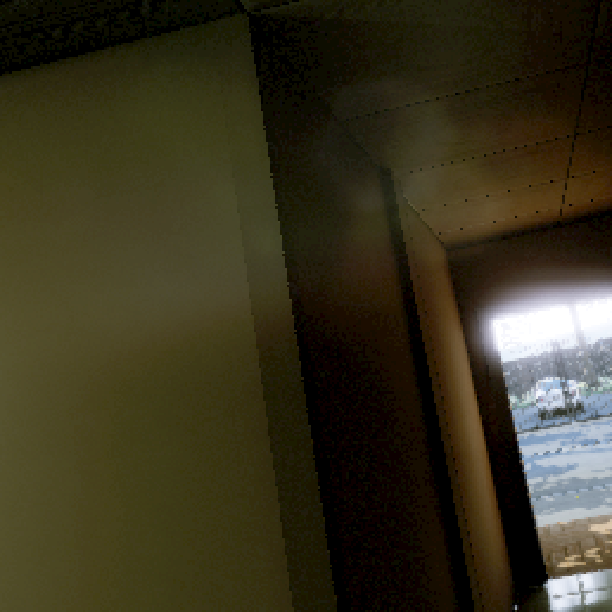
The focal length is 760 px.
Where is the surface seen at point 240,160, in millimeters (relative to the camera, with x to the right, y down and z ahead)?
(-162, -384, 1979)

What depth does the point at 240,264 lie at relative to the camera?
1.96 metres

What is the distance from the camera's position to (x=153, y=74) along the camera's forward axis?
6.79 ft

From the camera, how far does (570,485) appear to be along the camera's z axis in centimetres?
1616

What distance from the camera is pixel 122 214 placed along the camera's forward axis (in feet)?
6.78

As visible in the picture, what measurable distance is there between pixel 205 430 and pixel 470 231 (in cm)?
436

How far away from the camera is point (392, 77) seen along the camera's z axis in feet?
8.44

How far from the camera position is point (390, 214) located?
3741 mm

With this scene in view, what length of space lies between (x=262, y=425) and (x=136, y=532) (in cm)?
39

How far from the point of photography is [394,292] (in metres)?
3.45

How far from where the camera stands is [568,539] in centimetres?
750

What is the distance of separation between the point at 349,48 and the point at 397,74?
0.32 metres

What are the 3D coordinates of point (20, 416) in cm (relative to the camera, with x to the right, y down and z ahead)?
(-70, 26, 211)

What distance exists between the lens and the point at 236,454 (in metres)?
1.93

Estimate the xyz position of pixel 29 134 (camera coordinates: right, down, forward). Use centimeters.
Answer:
(-74, -48, 216)

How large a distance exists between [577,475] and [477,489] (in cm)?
1322

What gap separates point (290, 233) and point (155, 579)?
0.87m
